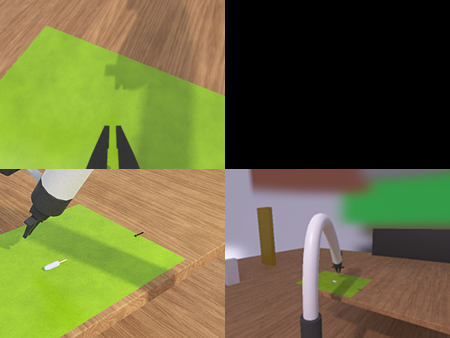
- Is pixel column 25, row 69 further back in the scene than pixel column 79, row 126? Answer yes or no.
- yes
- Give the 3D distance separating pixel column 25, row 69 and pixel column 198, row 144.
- approx. 0.315 meters
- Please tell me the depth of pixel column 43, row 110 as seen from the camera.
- approx. 0.173 meters
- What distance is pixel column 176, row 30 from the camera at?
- approx. 0.225 meters
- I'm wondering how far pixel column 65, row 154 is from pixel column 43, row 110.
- approx. 0.077 meters
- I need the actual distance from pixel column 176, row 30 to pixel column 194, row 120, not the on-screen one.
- approx. 0.182 meters
